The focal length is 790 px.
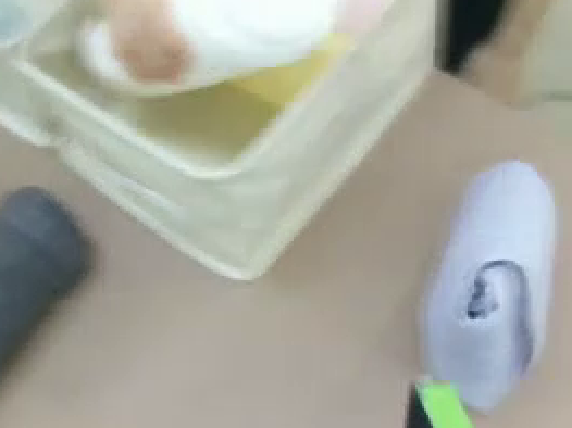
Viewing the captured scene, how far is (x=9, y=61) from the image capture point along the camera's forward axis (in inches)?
22.57

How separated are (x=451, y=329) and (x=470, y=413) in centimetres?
9.4

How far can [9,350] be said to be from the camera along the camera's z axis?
555 mm

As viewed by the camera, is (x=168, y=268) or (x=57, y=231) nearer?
(x=57, y=231)

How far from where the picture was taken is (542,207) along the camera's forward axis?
568 millimetres

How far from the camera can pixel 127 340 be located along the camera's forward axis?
58.7cm

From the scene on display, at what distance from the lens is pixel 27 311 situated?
554mm

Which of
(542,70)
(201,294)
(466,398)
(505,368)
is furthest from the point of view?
(542,70)

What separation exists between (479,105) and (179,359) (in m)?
0.329

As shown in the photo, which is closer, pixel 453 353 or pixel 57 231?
pixel 453 353

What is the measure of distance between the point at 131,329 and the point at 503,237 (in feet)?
0.925

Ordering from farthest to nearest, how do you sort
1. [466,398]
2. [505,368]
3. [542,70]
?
1. [542,70]
2. [466,398]
3. [505,368]

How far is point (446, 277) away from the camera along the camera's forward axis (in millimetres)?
523

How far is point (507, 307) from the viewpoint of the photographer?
40.7 centimetres

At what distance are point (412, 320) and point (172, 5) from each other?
0.285 m

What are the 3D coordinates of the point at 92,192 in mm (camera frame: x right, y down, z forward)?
(-161, -18, 648)

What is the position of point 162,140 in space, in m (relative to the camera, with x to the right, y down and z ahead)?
(-0.104, -0.063, 0.662)

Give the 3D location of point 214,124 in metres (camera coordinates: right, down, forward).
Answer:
(-0.060, -0.075, 0.664)

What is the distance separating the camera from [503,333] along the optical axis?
16.60 inches

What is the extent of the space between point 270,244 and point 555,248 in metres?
0.225

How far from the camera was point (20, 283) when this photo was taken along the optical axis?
54.6 cm

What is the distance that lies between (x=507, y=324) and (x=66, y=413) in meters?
0.329
